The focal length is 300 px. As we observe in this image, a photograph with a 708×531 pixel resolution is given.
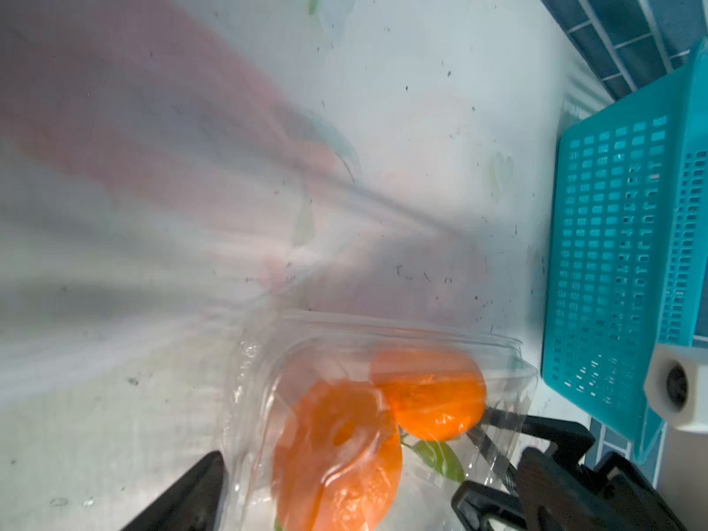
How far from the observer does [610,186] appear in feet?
0.904

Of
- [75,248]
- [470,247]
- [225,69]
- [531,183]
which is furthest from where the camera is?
[531,183]

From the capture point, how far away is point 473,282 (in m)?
0.258

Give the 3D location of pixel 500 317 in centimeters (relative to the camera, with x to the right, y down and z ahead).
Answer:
(14.9, 5.1, 28.9)

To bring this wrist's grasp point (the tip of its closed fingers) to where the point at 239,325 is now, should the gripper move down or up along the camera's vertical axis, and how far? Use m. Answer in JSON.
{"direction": "up", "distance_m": 0.027}

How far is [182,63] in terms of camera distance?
132 millimetres

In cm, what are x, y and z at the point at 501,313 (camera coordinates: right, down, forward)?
(15.1, 4.7, 29.1)

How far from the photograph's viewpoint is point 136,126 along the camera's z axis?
0.126 meters

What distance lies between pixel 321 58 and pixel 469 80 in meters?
0.129

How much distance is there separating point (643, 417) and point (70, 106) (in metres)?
0.431

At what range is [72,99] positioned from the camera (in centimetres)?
11.6

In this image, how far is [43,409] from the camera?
0.378ft

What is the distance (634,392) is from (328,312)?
12.00 inches

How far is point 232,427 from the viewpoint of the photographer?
15.2 centimetres

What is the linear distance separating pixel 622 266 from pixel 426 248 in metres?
0.209

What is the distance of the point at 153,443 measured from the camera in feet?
0.440

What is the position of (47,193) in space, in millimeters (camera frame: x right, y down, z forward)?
(-107, -24, 113)

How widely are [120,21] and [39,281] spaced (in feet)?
0.309

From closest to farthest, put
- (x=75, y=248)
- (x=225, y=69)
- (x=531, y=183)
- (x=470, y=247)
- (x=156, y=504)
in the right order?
(x=156, y=504), (x=75, y=248), (x=225, y=69), (x=470, y=247), (x=531, y=183)

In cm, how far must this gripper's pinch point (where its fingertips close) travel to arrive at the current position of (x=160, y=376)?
10.1

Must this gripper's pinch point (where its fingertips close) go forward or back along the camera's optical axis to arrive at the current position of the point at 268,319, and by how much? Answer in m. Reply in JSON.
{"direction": "forward", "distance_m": 0.067}

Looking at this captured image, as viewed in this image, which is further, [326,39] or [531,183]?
[531,183]

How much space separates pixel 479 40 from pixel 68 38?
24.8 centimetres

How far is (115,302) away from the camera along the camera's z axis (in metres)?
0.125

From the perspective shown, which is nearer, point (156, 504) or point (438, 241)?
point (156, 504)

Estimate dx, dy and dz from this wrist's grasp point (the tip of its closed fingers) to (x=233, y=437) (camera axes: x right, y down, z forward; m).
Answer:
(-0.067, 0.026, 0.059)
